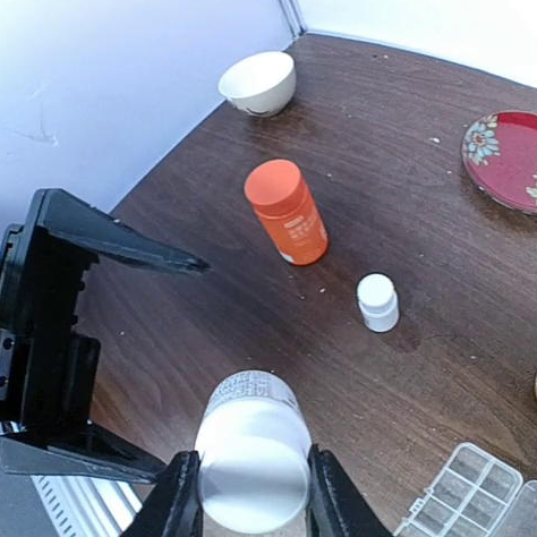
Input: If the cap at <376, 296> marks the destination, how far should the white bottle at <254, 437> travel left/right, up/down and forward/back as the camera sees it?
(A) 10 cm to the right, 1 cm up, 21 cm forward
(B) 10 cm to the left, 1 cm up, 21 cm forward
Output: A
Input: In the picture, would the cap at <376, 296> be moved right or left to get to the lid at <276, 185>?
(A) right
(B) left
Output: B
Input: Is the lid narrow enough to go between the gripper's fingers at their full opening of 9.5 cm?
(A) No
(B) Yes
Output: B
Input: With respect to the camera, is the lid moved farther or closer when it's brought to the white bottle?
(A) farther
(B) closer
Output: B
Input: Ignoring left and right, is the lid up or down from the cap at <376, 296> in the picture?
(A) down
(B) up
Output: B
